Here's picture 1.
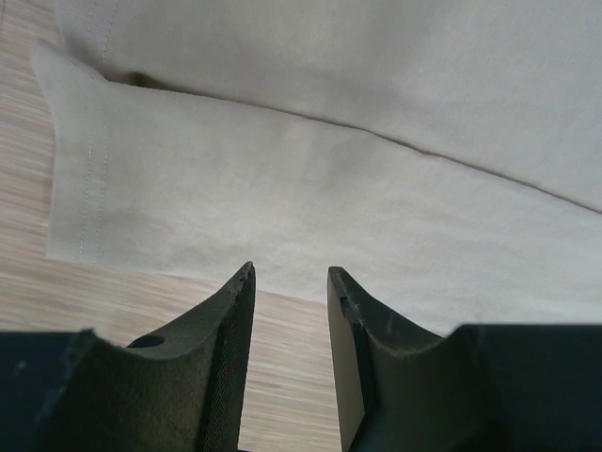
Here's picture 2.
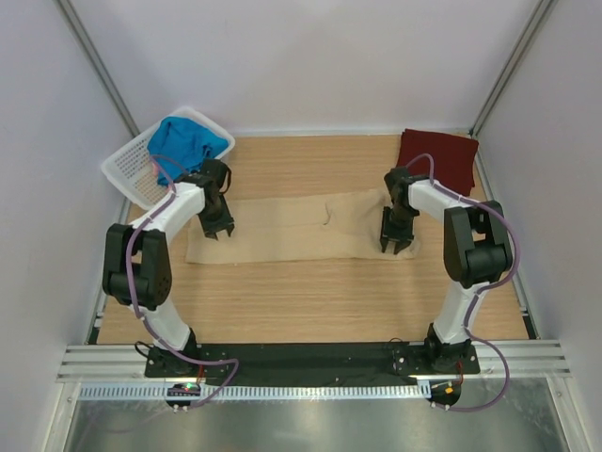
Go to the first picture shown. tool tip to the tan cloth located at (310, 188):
5.5 cm
